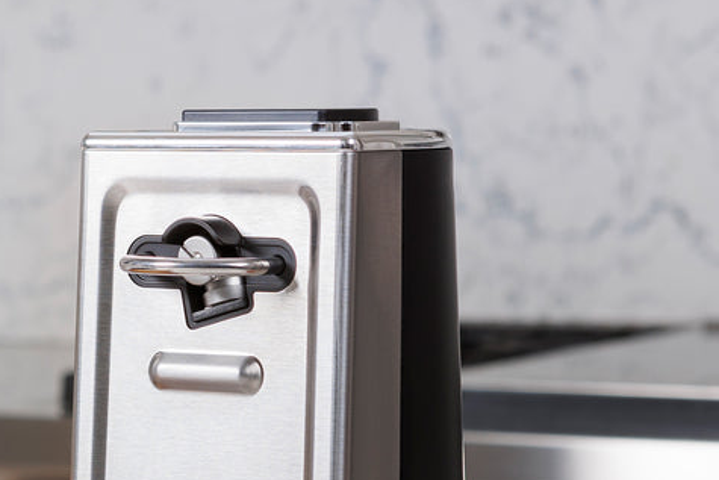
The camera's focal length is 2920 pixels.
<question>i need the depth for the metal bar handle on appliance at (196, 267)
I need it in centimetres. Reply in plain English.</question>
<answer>From the viewpoint of this photo, the metal bar handle on appliance at (196, 267) is 80.5cm away.</answer>
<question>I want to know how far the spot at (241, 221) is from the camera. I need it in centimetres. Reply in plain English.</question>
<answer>The range from the camera to the spot at (241, 221) is 80.9cm.</answer>
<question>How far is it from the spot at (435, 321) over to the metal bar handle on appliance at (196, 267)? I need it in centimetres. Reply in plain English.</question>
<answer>A string stretched from the spot at (435, 321) to the metal bar handle on appliance at (196, 267) would measure 7.6cm.</answer>
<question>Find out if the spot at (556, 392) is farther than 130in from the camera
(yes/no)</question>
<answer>no</answer>
